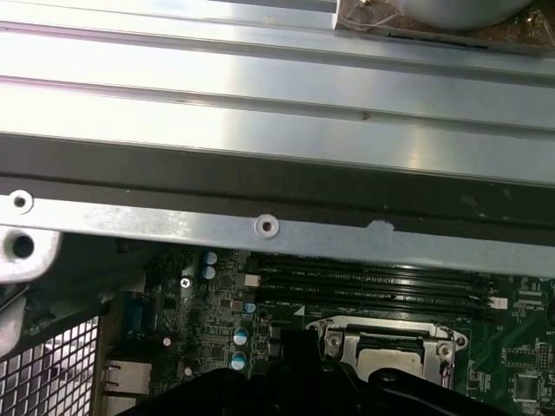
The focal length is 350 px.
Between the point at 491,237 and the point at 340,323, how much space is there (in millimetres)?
158

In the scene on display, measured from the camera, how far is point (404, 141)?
0.248 metres

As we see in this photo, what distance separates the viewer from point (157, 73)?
0.804ft

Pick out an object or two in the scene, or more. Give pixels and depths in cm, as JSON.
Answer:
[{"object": "cover", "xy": [347, 339], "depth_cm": 20.9}, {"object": "cpu", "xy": [391, 358], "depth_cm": 20.7}]

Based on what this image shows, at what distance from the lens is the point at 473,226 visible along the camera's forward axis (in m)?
0.070

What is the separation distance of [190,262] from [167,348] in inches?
2.14

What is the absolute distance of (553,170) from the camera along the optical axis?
243 millimetres

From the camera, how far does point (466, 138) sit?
24.8 centimetres

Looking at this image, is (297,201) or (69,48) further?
(69,48)

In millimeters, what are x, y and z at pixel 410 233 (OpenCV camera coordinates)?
(27, 4, 70)

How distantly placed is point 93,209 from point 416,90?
244mm

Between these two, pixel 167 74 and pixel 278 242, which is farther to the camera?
pixel 167 74

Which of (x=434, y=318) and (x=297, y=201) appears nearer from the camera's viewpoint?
(x=297, y=201)

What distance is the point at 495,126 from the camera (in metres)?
0.248

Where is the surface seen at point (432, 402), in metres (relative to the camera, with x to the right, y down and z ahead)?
(0.043, 0.053, 0.094)

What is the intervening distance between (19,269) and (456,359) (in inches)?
9.32

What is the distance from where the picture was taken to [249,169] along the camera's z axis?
69mm

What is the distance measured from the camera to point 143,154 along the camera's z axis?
0.069 m
